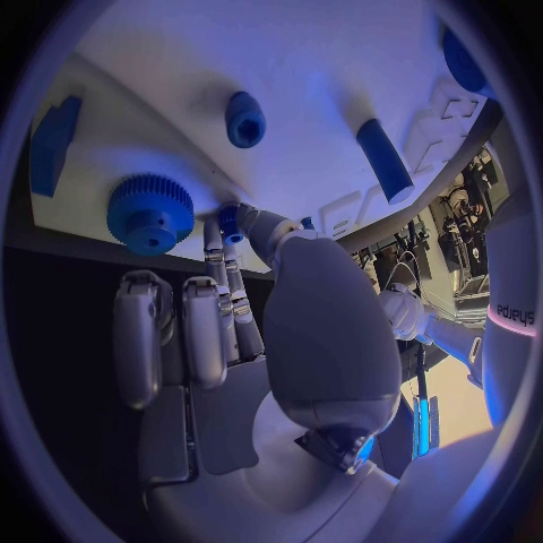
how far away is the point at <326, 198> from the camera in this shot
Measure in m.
That's 0.149m.

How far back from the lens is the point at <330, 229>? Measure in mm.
Depth: 214mm.

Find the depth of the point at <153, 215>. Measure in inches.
That's 3.0in.

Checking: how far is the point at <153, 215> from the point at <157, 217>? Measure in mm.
Just about 3mm.

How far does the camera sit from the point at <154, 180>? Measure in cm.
6.9cm.

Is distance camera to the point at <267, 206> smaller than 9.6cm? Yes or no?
No

